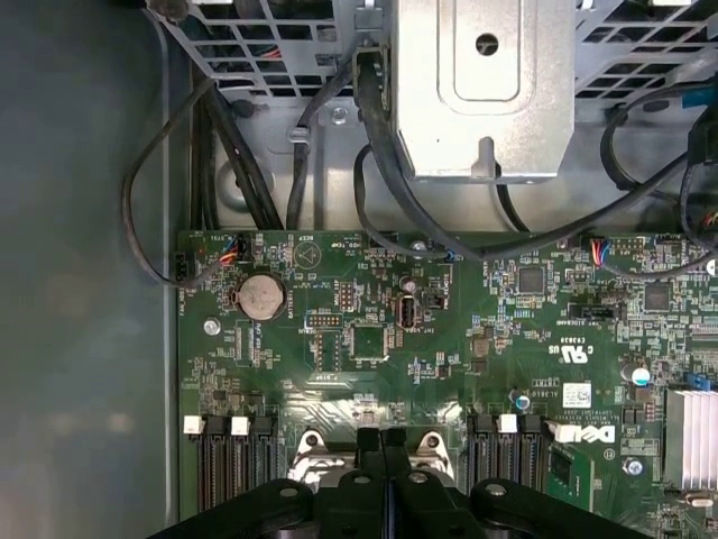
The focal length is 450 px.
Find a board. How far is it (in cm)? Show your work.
Pixel: (527, 337)
Edge pixels: (178, 374), (667, 388)
Size in pixels = √((667 - 178)² + (388 - 374)²) = 489 px
Actual size ≈ 22.6 cm
Distance from the camera = focal length · actual size / size in pixels = 450 · 22.6 / 489 = 20.8 cm
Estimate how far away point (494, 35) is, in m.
0.120
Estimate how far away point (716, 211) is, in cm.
19.8
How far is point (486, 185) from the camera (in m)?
0.216
